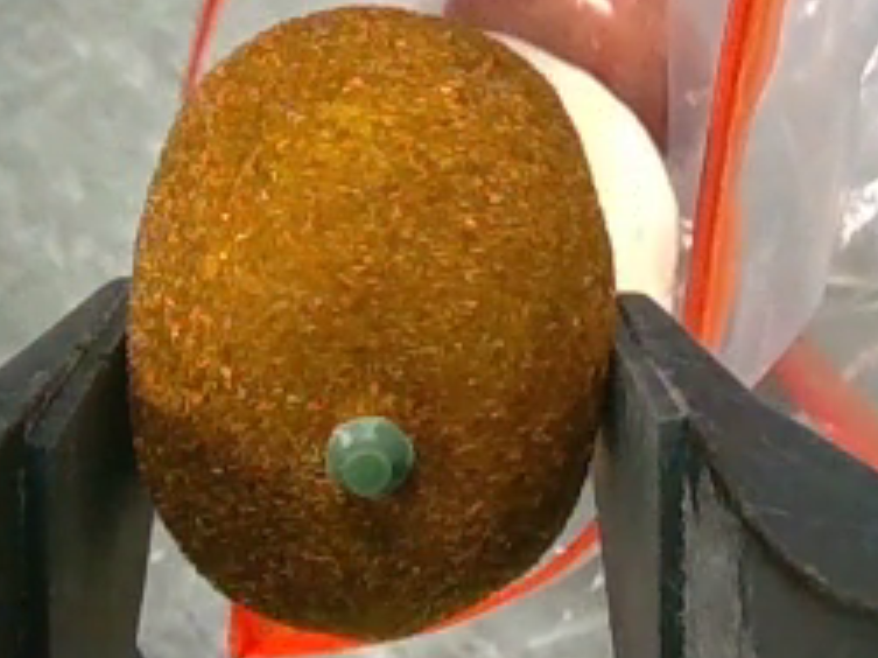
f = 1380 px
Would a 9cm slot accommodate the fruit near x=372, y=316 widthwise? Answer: Yes
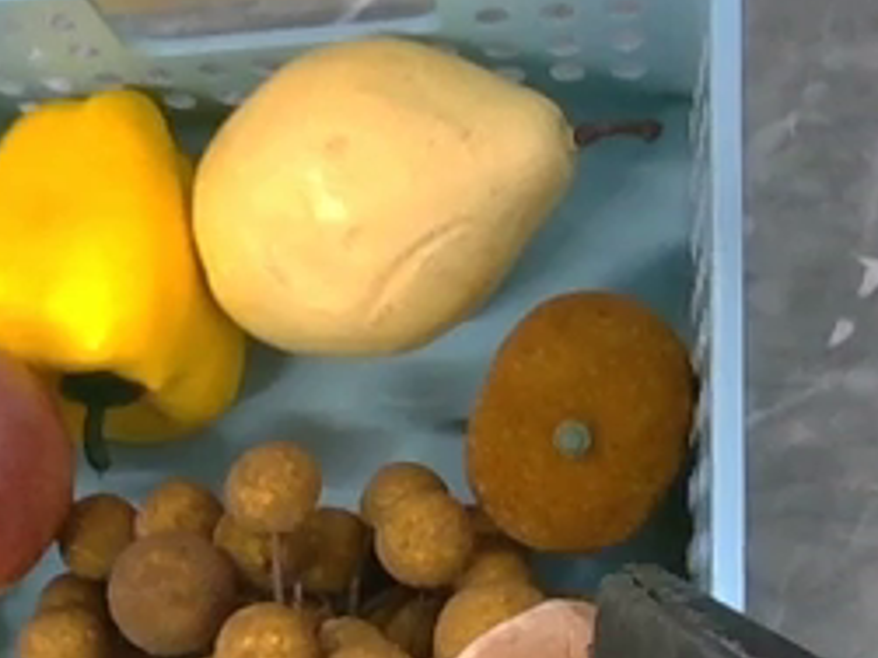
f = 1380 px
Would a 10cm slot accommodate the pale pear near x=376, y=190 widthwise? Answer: Yes
